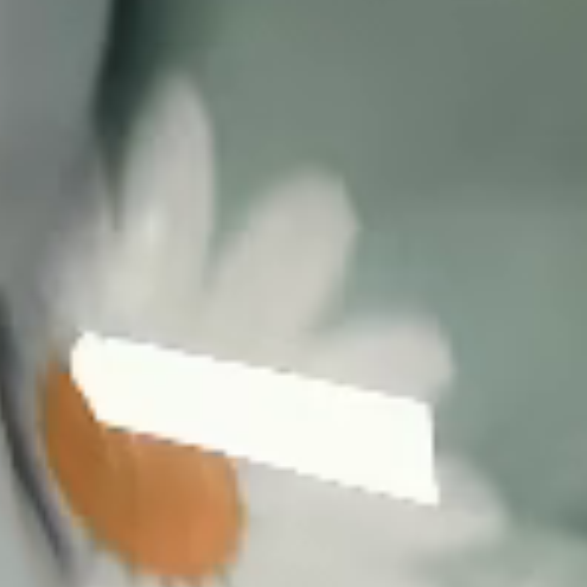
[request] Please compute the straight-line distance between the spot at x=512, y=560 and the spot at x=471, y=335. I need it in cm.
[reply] About 3.4cm apart.
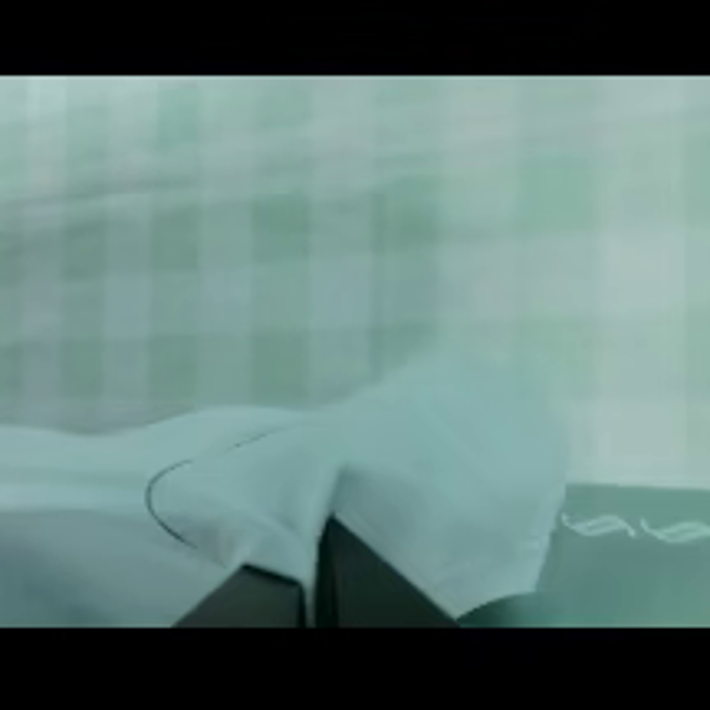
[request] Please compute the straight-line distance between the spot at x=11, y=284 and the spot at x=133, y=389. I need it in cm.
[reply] About 14.0cm apart.
